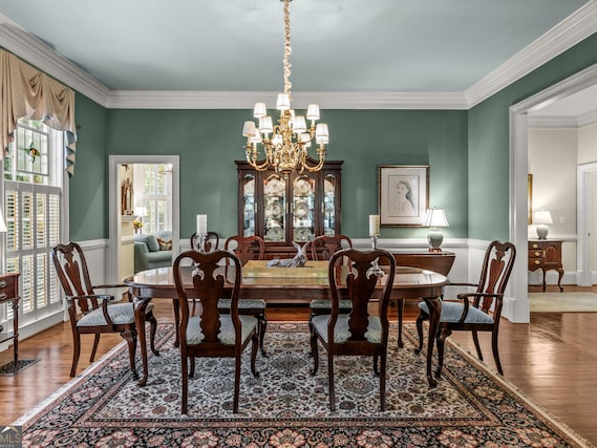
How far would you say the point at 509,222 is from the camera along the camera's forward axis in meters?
4.57

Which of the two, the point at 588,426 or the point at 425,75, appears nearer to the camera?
the point at 588,426

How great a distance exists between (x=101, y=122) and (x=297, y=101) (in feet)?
8.76

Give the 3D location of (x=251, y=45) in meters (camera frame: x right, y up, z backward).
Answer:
(-0.47, 1.78, -3.96)

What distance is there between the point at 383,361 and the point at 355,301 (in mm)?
390

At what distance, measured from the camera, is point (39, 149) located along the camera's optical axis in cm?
419

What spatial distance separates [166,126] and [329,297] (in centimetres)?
402

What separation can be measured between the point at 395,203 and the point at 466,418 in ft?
11.7

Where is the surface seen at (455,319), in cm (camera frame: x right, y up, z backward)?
(111, -67, -282)

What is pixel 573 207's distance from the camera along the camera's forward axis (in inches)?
269

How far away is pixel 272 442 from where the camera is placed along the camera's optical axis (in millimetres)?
2033

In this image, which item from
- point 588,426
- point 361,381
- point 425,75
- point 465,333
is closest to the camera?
point 588,426

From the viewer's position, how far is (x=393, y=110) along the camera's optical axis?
18.4 feet

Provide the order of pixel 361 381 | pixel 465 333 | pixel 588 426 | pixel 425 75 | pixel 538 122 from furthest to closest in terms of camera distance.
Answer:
pixel 538 122, pixel 425 75, pixel 465 333, pixel 361 381, pixel 588 426

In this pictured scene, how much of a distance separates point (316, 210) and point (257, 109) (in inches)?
94.7

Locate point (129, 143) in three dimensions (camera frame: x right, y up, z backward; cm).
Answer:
(-234, 112, -545)

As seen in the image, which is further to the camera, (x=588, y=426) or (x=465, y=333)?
(x=465, y=333)

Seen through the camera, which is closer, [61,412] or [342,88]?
[61,412]

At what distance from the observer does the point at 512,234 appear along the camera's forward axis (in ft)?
14.7

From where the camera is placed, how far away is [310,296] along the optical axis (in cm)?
250

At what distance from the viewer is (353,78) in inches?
193

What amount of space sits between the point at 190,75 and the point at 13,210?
7.93 ft

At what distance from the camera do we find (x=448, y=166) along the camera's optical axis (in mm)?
5622
